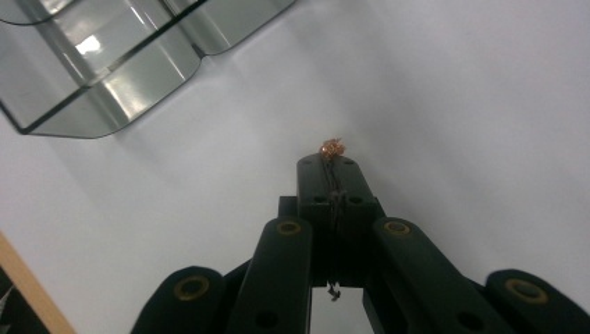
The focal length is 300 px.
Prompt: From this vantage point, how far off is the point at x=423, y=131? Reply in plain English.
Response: That's 14.2 centimeters.

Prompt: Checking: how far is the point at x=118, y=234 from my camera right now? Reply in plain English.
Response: Looks like 14.1 centimeters.

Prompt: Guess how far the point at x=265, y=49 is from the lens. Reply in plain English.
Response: About 14.0 centimeters from the camera.

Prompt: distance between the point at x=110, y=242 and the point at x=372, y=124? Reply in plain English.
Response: Best guess: 13.5 centimeters.

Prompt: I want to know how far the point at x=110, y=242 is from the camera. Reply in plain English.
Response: Looks like 14.1 centimeters.

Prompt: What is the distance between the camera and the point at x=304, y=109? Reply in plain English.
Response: 14.1 centimeters, roughly.

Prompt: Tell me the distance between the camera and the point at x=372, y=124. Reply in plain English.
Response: I'd estimate 14.1 centimeters.

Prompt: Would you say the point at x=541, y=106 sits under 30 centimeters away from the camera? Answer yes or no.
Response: yes

